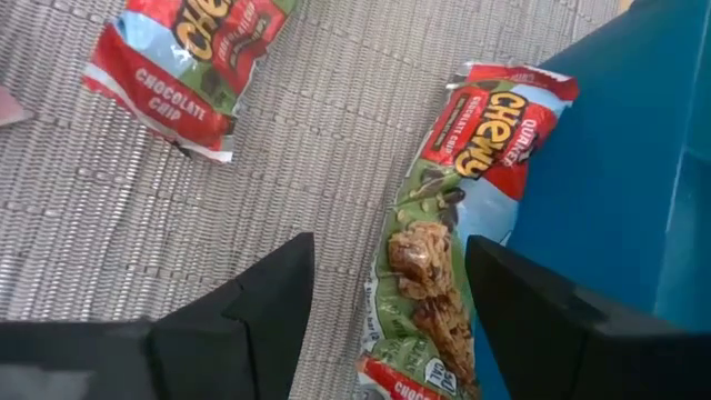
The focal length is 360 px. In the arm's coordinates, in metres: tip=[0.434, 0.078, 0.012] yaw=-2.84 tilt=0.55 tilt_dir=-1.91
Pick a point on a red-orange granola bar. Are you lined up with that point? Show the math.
Red-orange granola bar: pixel (439, 256)
Where the gripper would land: (373, 257)
Error right in the picture: about 0.016 m
Error up in the picture: about 0.001 m
Picture right, in the arm's axes = (cos(yaw), sin(yaw)) = (cos(-2.84), sin(-2.84)) = (-0.955, -0.297)
Picture up, in the arm's axes = (-sin(yaw), cos(yaw)) = (0.297, -0.955)
Move = error right * picture right + error up * picture up = 0.016 * (-0.955, -0.297) + 0.001 * (0.297, -0.955) = (-0.015, -0.006) m
Target = tip + move = (0.434, 0.078) + (-0.015, -0.006) = (0.419, 0.072) m
Distance to move = sqrt((-0.015)^2 + (-0.006)^2) = 0.016 m
Lined up (within 0.02 m)? 0.016 < 0.02, so yes
